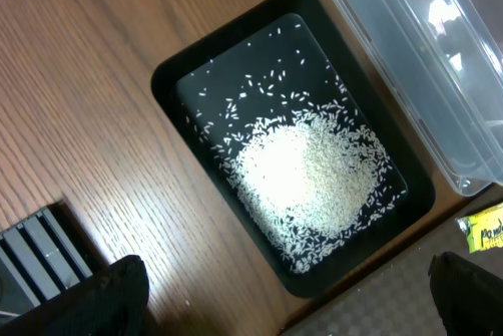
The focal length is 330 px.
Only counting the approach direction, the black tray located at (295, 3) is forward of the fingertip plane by 31 cm.
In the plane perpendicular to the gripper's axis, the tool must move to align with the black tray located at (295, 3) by 1 cm right and 7 cm up.
